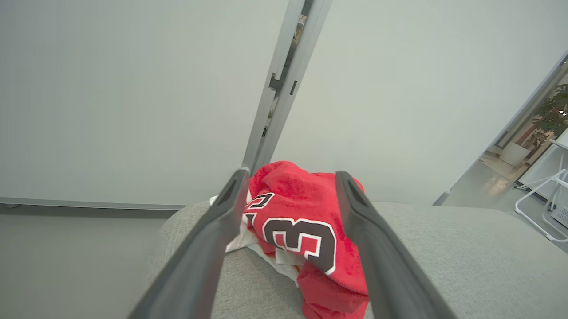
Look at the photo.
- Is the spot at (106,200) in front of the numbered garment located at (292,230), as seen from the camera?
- No.
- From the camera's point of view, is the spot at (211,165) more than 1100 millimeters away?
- No.
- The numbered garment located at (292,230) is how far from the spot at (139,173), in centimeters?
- 50.5 centimeters.
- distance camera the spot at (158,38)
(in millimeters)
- 399 millimeters.
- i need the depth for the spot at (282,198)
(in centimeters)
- 23.2 centimeters.
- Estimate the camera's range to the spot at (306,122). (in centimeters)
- 59.3 centimeters.
